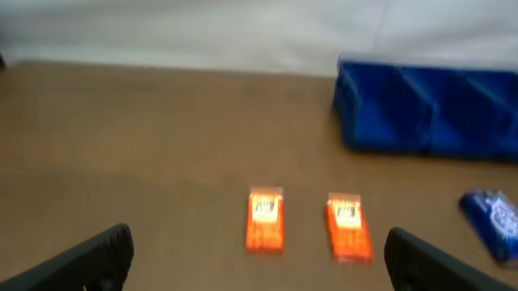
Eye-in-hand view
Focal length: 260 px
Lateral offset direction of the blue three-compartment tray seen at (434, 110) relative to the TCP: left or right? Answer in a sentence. In this image, the blue three-compartment tray seen at (434, 110) sits on the gripper's right.
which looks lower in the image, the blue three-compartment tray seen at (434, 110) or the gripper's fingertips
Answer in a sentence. The gripper's fingertips are lower in the image.
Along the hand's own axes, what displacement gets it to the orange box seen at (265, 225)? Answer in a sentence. It's 0.3 cm right, 11.9 cm down and 13.4 cm forward in the gripper's frame.
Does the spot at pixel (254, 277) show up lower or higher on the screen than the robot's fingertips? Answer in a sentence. The spot at pixel (254, 277) is lower in the image.
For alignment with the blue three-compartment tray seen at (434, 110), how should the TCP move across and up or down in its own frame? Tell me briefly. The gripper should go 21.4 cm right and 3.3 cm down.
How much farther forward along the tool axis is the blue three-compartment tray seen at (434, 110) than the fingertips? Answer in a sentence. Measured along the approach axis, the fingertips are short of the blue three-compartment tray seen at (434, 110) by 26.1 cm.
